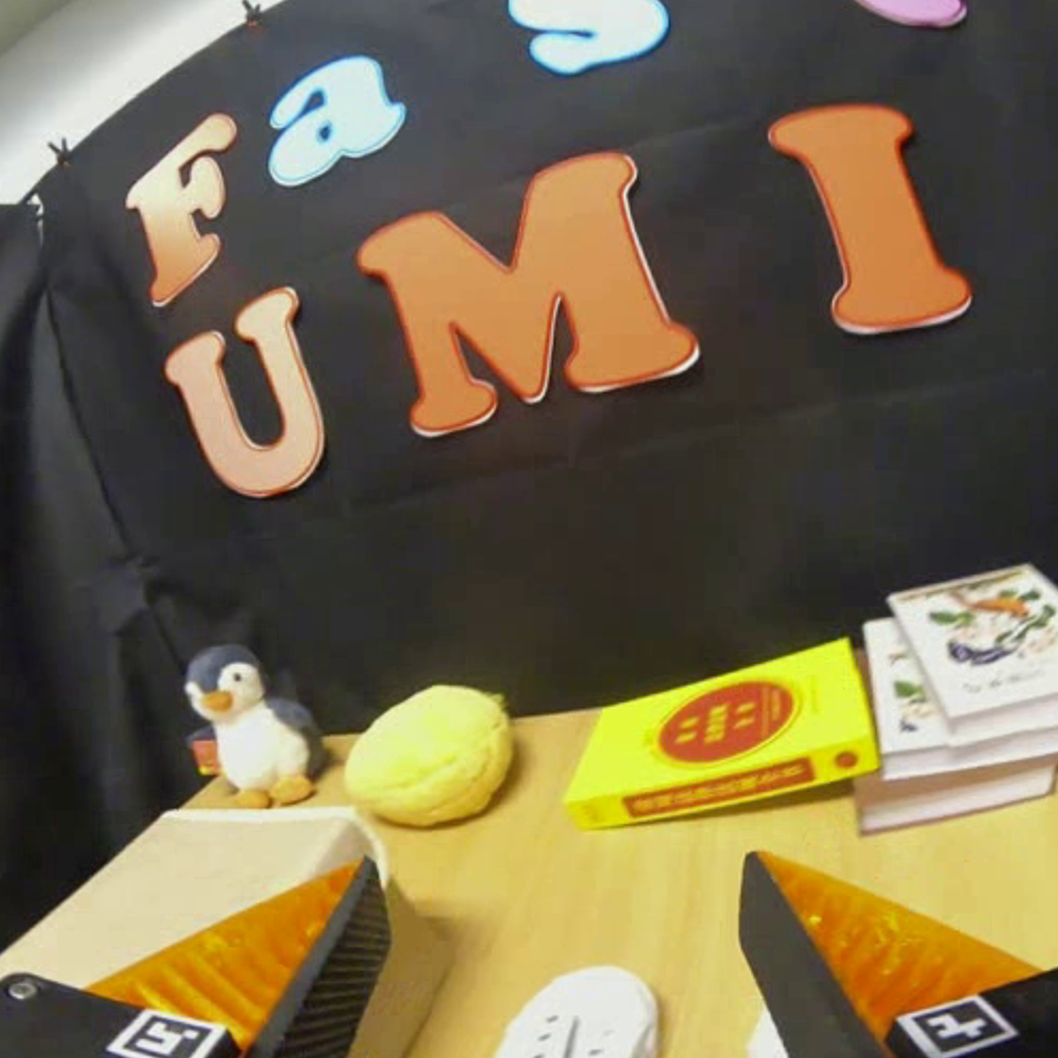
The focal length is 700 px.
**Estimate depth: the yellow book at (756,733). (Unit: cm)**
The yellow book at (756,733) sits about 53.0 cm away.

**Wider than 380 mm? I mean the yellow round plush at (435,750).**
No

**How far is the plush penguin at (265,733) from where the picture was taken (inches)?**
Close to 29.0 in.

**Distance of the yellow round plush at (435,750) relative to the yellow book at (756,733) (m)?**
The distance is about 0.279 m.

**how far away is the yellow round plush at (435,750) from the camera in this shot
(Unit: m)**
I'd estimate 0.602 m.

